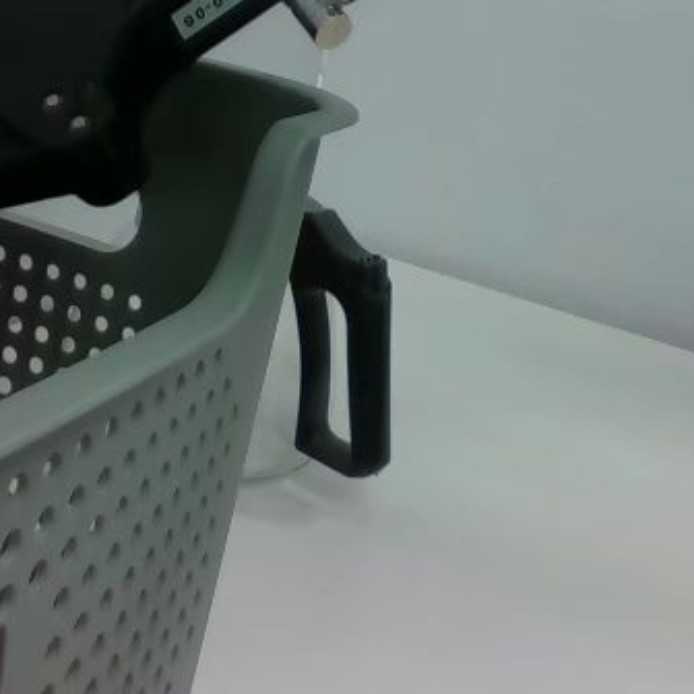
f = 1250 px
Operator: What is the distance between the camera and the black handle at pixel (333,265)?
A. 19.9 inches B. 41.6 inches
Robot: A
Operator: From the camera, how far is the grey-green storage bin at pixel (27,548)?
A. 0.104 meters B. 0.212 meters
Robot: B
